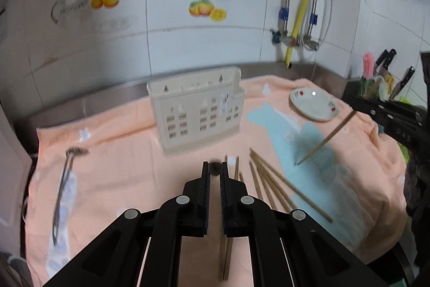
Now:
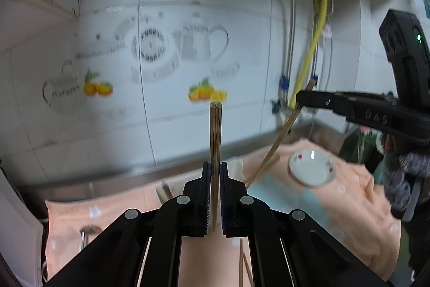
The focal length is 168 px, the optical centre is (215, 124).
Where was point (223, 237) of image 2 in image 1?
[219, 154]
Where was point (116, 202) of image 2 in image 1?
[108, 121]
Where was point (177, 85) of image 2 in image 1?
out of view
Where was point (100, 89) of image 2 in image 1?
[106, 2]
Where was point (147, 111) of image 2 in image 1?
[149, 21]
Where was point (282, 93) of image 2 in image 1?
[282, 24]
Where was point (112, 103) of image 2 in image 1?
[116, 14]
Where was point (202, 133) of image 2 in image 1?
[200, 49]
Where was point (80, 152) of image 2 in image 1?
[78, 66]
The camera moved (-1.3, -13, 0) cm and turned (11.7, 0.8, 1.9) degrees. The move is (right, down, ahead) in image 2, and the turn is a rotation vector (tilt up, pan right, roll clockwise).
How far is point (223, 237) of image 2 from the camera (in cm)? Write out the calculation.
Match in image 1: (219, 154)
Lens distortion: too large to triangulate
Depth ~ 32.6 cm
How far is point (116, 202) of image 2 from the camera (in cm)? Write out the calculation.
Match in image 1: (108, 121)
Lens distortion: too large to triangulate
Depth ~ 34.0 cm
